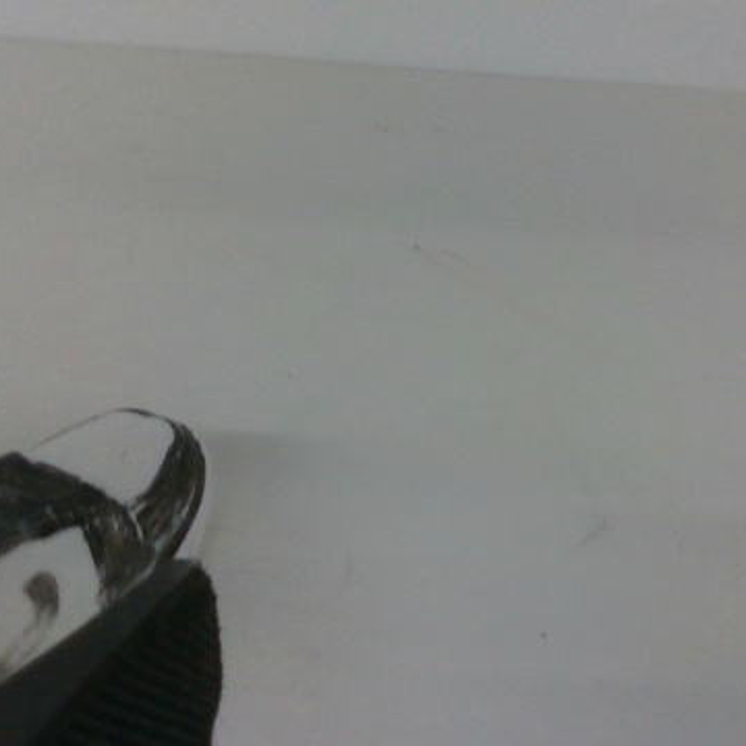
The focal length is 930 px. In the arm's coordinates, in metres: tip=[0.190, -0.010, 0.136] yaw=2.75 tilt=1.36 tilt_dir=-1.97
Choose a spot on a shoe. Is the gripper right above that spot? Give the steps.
Shoe: pixel (1, 560)
Going straight down, the gripper lands: below the image
Offset right in the image ≈ -0.111 m
Offset up in the image ≈ 0.078 m
Image right, in the arm's axes = (cos(yaw), sin(yaw)) = (cos(2.75), sin(2.75)) = (-0.924, 0.382)
Image up, in the arm's axes = (-sin(yaw), cos(yaw)) = (-0.382, -0.924)
Move = offset right × image right + offset up × image up = -0.111 × (-0.924, 0.382) + 0.078 × (-0.382, -0.924) = (0.073, -0.114) m
New position = tip + move = (0.190, -0.010) + (0.073, -0.114) = (0.263, -0.124) m
Distance to move = √(0.073² + (-0.114)²) = 0.135 m
Lined up (within 0.02 m)? 0.135 ≥ 0.02, so no
